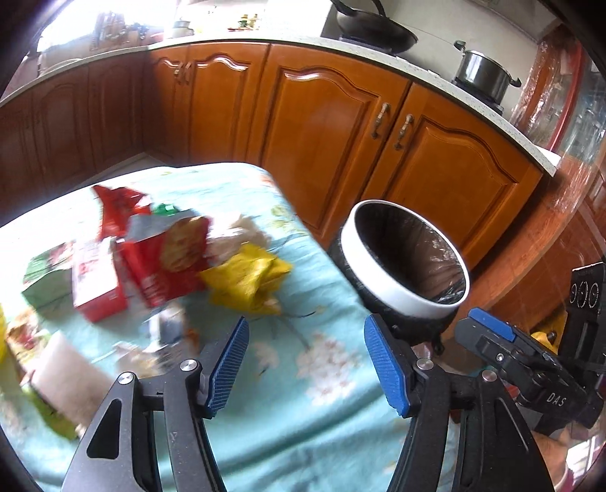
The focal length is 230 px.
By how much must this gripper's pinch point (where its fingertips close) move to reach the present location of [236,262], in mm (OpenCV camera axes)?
(-48, -28, 36)

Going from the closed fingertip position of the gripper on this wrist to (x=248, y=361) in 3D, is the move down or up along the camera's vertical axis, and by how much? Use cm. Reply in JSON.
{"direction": "down", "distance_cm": 4.7}

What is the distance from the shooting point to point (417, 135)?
1.569ft

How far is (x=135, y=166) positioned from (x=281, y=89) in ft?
3.28

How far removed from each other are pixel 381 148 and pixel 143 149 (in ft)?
4.34

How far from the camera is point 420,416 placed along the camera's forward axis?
0.159 feet

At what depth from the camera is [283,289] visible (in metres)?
0.22

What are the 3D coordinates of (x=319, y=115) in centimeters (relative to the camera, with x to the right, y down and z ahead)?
(4.1, -37.7, 57.2)

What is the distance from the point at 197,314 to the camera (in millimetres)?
174

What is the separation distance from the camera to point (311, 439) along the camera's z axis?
12.9cm

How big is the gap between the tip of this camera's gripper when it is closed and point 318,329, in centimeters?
7.3

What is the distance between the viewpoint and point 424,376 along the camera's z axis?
65 millimetres

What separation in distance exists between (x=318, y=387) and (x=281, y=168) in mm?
690

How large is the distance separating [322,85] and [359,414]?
0.67m

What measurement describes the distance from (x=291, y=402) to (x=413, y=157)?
0.58 meters

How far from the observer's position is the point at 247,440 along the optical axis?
0.12 metres

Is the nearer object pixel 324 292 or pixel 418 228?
pixel 324 292

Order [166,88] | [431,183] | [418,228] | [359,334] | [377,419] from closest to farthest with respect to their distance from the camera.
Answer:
[377,419], [359,334], [418,228], [431,183], [166,88]

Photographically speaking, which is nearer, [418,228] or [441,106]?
[418,228]

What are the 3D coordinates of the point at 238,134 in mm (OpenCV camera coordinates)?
(-232, -417, 736)

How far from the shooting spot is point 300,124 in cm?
61.4

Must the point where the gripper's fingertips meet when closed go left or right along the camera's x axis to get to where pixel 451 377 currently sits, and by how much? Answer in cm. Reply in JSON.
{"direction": "right", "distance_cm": 5.3}

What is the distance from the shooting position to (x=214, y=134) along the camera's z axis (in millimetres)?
782

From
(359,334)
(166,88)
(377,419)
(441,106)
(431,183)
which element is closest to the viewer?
(377,419)

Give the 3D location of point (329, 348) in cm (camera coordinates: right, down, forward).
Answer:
(2.1, 7.9, 18.6)

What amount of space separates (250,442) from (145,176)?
0.37 metres

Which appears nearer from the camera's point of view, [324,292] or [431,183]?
[324,292]
